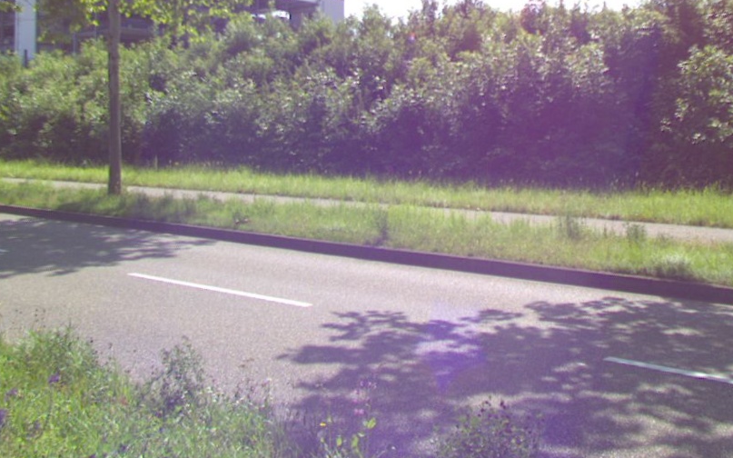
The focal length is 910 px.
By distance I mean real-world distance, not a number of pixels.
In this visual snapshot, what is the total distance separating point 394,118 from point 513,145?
5.00 meters

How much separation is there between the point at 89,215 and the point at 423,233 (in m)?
7.14

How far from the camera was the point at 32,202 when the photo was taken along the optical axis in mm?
19962

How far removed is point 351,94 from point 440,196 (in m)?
9.99

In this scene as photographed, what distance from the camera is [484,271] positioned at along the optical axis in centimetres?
1079

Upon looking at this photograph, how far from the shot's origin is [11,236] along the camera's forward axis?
14.9 metres

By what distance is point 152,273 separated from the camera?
1087 cm

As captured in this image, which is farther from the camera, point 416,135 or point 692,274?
point 416,135

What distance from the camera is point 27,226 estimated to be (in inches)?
658

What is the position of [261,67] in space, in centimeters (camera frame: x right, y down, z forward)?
(-440, -652, 3732)

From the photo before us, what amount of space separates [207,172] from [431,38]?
9849 millimetres

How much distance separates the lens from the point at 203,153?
3494cm

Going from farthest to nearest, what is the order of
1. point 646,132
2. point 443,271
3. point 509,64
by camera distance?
point 509,64 → point 646,132 → point 443,271

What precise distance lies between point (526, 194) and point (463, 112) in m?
5.56

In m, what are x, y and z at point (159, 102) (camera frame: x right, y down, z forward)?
(-9.41, -5.60, 41.06)

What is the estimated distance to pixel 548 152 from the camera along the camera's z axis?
82.4 ft

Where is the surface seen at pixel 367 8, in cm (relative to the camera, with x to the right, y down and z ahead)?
(3, -915, 3804)

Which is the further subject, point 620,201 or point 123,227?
point 620,201

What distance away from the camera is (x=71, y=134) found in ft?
134

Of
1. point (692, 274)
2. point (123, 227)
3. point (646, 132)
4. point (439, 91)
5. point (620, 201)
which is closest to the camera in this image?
point (692, 274)

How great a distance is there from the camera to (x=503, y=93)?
26.4 m

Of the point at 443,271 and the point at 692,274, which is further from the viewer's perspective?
the point at 443,271

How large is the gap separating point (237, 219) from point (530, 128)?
40.6 ft
